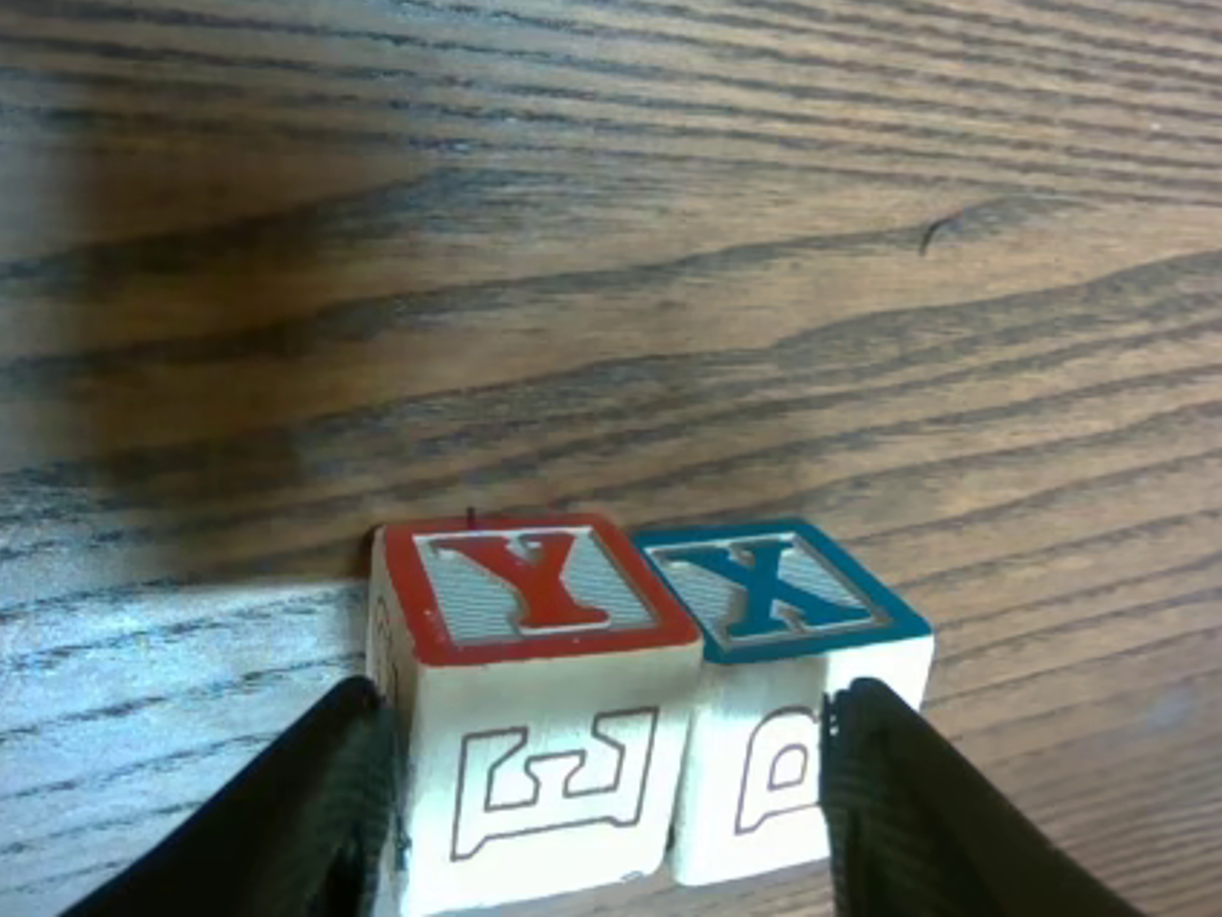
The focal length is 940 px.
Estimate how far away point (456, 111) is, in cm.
9.8
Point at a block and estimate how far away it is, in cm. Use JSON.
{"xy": [531, 647], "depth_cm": 8.9}
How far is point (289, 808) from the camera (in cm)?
6.5
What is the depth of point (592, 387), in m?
0.11
